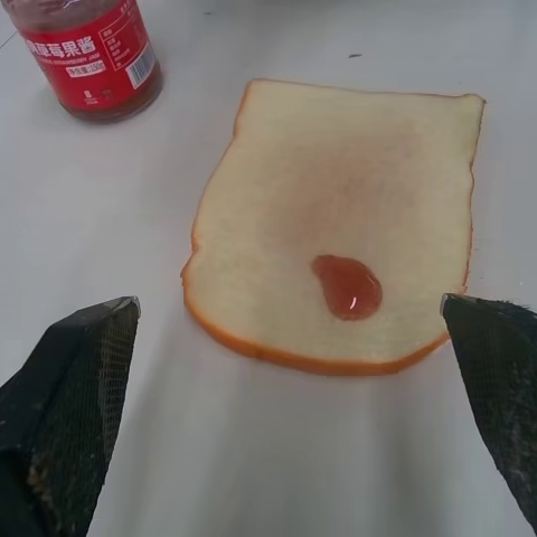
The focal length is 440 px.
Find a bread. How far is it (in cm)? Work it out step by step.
Location: (367, 201)
Endpoints: (195, 216), (471, 241)
Size in pixels = √((471 - 195)² + (241 - 216)²) = 277 px
True size ≈ 10.4 cm
Depth = focal length × true size / size in pixels = 440 × 10.4 / 277 = 16.5 cm
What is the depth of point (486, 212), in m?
0.173
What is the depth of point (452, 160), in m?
0.178
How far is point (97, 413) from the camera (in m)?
0.076
